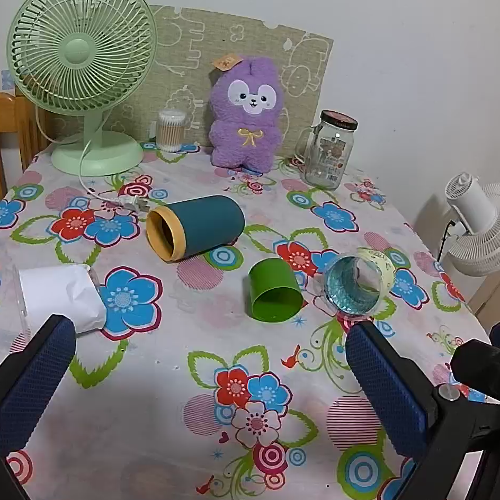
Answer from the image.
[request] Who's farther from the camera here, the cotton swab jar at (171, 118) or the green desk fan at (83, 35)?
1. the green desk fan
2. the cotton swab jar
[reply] 2
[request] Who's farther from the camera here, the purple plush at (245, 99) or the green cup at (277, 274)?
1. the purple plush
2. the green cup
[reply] 1
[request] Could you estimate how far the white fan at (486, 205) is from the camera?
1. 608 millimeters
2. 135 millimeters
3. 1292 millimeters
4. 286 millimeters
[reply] 1
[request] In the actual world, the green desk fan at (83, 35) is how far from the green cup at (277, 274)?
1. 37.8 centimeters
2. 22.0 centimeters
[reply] 1
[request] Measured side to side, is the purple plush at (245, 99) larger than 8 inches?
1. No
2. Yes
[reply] 1
